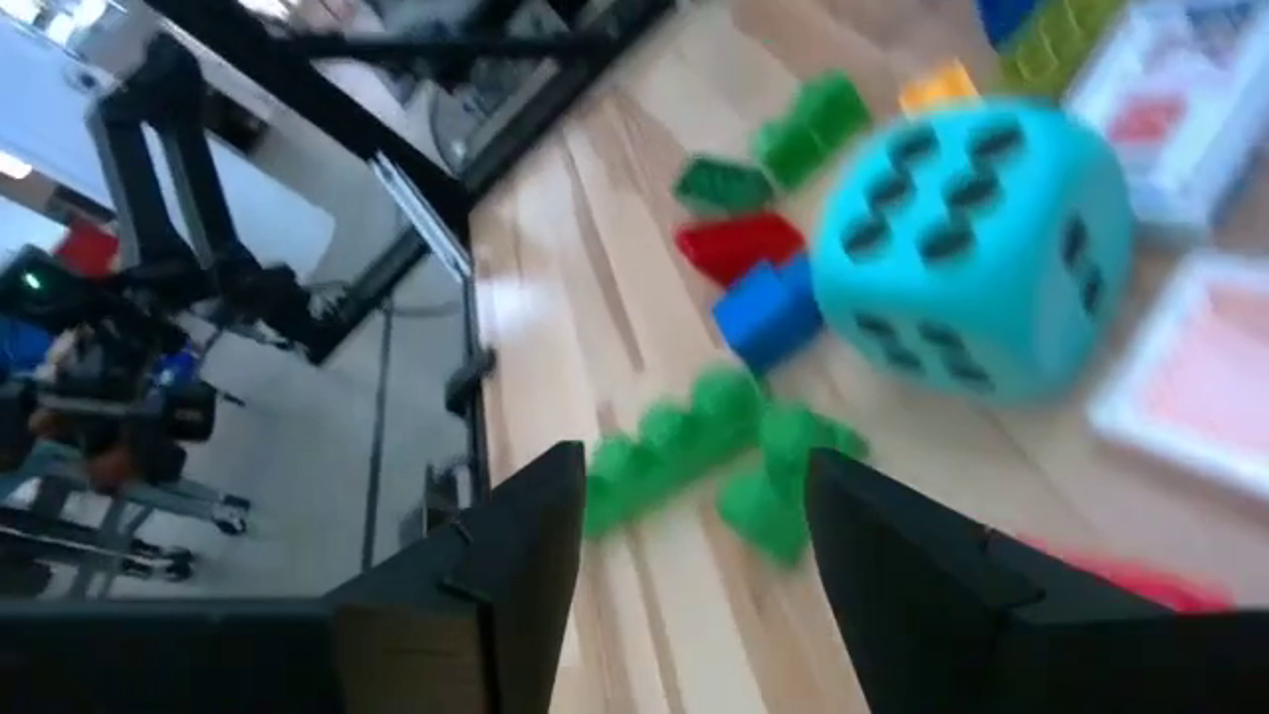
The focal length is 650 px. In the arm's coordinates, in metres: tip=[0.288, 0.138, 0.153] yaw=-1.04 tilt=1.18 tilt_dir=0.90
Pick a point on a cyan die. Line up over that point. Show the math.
Cyan die: pixel (976, 242)
Spot straight below the gripper: (1005, 659)
Offset right in the image ~ 0.049 m (as if seen from straight overhead; perspective puts the point's pixel left of the landing spot)
Offset up in the image ~ 0.093 m
Image right, in the arm's axes = (cos(yaw), sin(yaw)) = (cos(-1.04), sin(-1.04)) = (0.506, -0.862)
Image up, in the arm's axes = (-sin(yaw), cos(yaw)) = (0.862, 0.506)
Move = offset right * image right + offset up * image up = 0.049 * (0.506, -0.862) + 0.093 * (0.862, 0.506) = (0.105, 0.005) m
New position = tip + move = (0.288, 0.138) + (0.105, 0.005) = (0.393, 0.143) m
Length of the move = sqrt(0.105**2 + 0.005**2) = 0.105 m
Lined up already (within 0.02 m)? 0.105 >= 0.02, so no
